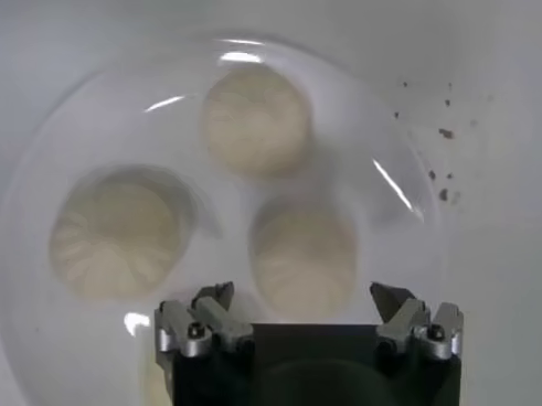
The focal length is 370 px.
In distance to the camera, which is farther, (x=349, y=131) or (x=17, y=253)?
(x=349, y=131)

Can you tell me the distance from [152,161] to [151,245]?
0.200ft

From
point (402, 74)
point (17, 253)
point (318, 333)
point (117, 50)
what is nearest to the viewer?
point (318, 333)

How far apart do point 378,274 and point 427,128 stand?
0.134 meters

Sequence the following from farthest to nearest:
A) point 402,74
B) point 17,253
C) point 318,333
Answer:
point 402,74 → point 17,253 → point 318,333

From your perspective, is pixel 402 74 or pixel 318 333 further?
pixel 402 74

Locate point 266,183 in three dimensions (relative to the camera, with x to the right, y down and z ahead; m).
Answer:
(-0.003, -0.015, 0.285)

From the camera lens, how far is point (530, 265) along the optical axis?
316 mm

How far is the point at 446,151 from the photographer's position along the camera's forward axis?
31.5cm

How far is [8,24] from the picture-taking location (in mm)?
271

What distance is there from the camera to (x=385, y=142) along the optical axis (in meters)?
0.296

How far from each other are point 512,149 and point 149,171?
316 millimetres

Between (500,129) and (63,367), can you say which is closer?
(63,367)

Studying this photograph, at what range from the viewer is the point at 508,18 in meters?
0.340

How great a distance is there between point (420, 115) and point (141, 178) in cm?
23.5

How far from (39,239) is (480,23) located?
409 mm

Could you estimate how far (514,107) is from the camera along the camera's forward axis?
0.331 meters

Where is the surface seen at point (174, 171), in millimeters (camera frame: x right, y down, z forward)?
(-71, -23, 274)

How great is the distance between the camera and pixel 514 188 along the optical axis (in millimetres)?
322

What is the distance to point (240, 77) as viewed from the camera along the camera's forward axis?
0.279m

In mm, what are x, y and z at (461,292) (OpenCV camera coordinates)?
(163, 77, 303)

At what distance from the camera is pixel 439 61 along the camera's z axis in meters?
0.323

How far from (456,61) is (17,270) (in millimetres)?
386
